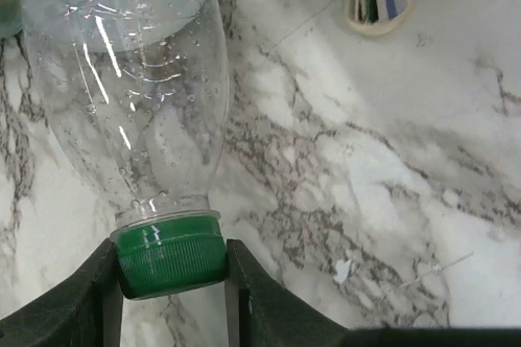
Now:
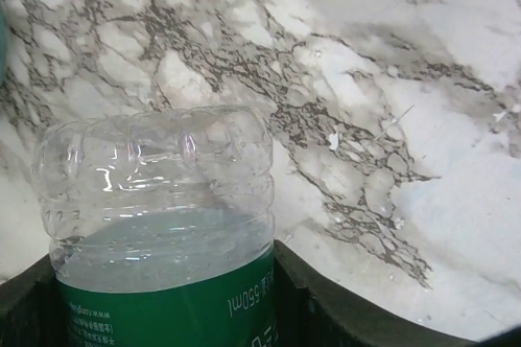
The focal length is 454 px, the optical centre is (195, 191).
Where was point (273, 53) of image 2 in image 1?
[289, 137]
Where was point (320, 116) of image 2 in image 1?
[331, 232]
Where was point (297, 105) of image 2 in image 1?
[304, 209]
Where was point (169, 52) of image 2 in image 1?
[168, 108]
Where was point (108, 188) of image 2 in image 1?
moved
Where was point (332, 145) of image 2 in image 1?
[338, 276]
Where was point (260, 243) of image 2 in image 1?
moved
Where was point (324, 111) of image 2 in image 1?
[338, 226]
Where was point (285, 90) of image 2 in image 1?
[294, 186]
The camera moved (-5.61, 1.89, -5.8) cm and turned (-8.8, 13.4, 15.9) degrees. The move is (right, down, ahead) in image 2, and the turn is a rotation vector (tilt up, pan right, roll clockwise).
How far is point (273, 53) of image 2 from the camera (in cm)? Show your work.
Same point in image 1: (289, 137)
Lens distortion: small
Without the rotation = (289, 137) rotated by (8.8, -13.4, -15.9) degrees = (156, 57)
Shift in x = 156 - 273 = -117 px
Pixels from centre = 156 - 195 = -39 px
Depth = (focal length × move right - pixels from centre × move ahead) / shift = (454 × (-5.61) - (-39) × (-5.8)) / (-117) = (-2546.94 - 226.2) / (-117) = -2773.14 / (-117) = 23.7 cm
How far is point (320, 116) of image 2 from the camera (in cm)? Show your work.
Same point in image 1: (331, 232)
Lens distortion: small
Without the rotation = (331, 232) rotated by (8.8, -13.4, -15.9) degrees = (219, 139)
Shift in x = 219 - 320 = -101 px
Pixels from centre = 219 - 195 = 24 px
Depth = (focal length × move right - pixels from centre × move ahead) / shift = (454 × (-5.61) - 24 × (-5.8)) / (-101) = (-2546.94 - (-139.2)) / (-101) = -2407.74 / (-101) = 23.8 cm
